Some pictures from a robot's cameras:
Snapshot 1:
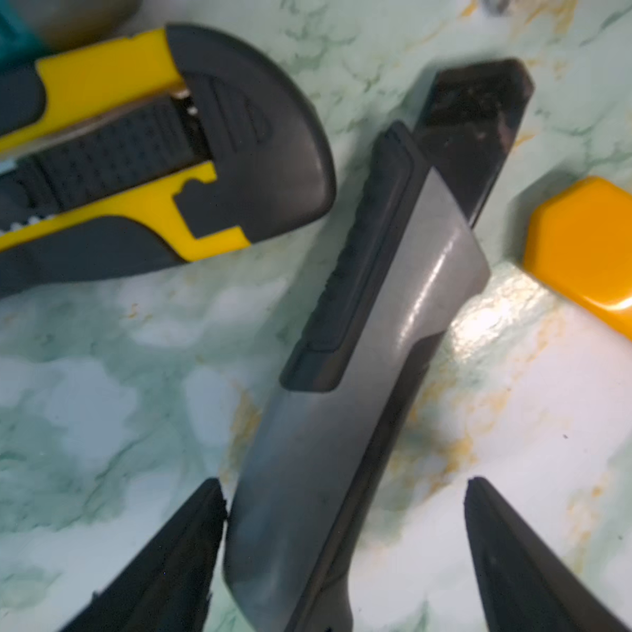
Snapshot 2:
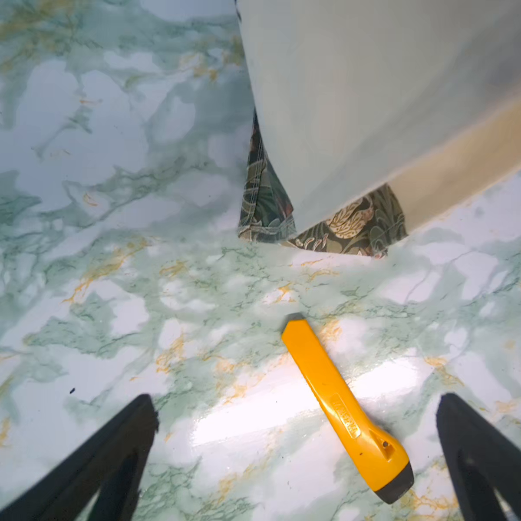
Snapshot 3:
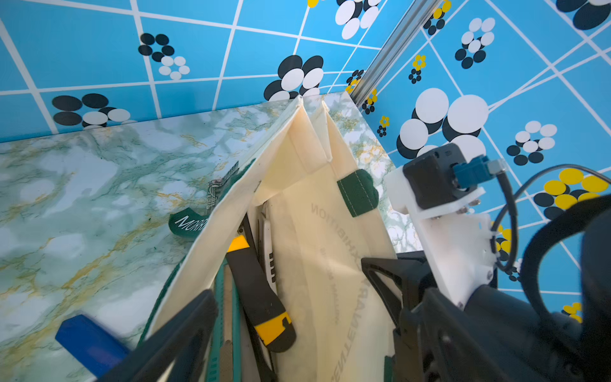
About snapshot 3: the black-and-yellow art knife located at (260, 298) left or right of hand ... left
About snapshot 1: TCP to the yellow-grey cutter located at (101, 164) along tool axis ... 0.009 m
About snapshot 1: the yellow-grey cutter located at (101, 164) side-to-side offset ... left 0.046 m
